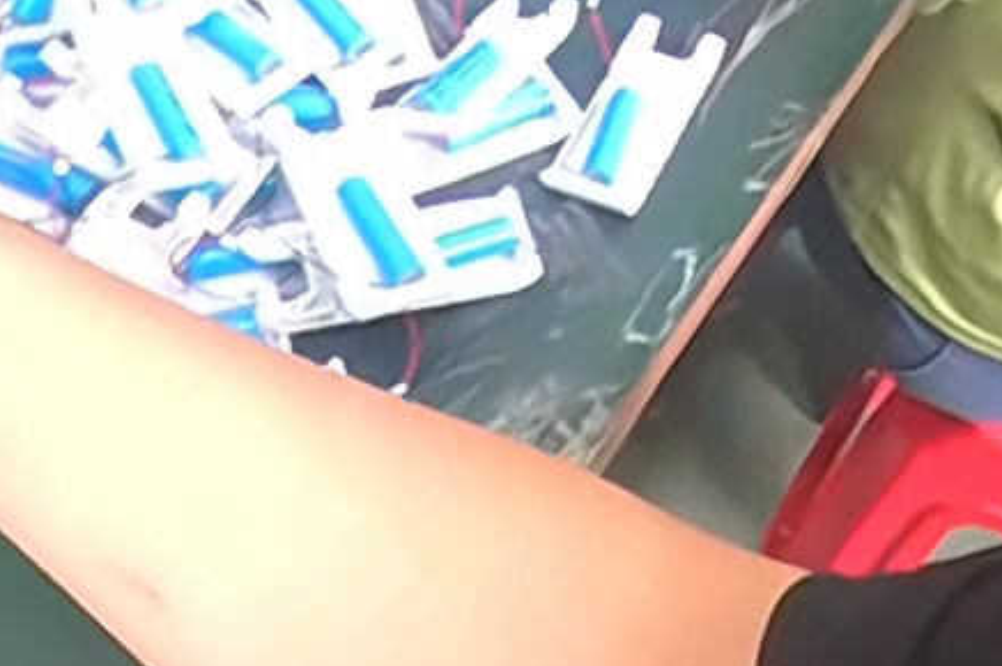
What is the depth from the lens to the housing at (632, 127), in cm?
51.6
